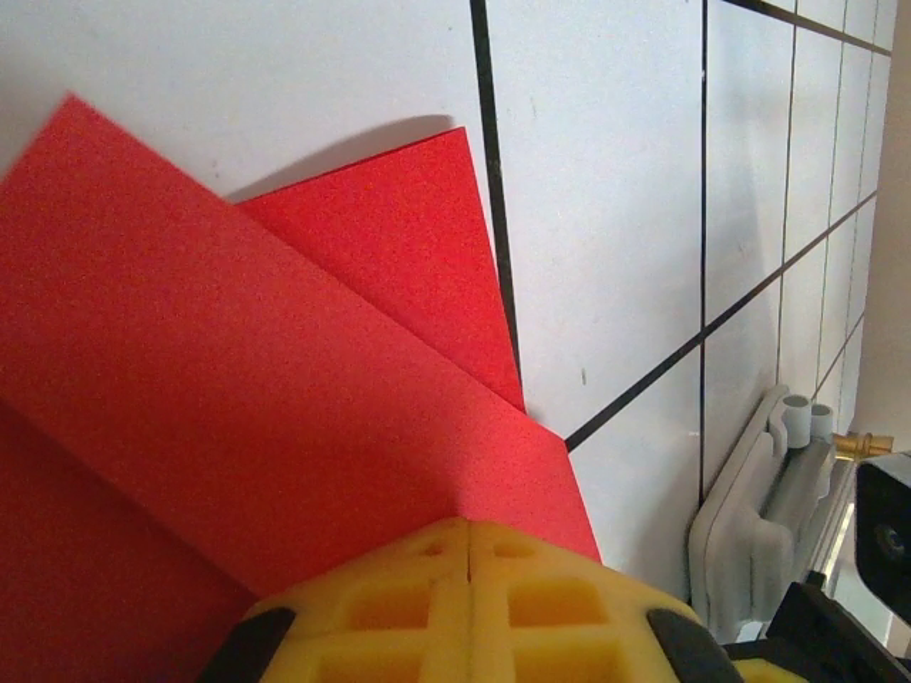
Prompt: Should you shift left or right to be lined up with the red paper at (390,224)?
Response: left

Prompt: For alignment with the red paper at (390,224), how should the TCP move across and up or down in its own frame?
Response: left 1.0 cm / up 5.2 cm

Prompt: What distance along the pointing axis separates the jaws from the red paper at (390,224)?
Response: 1.0 cm

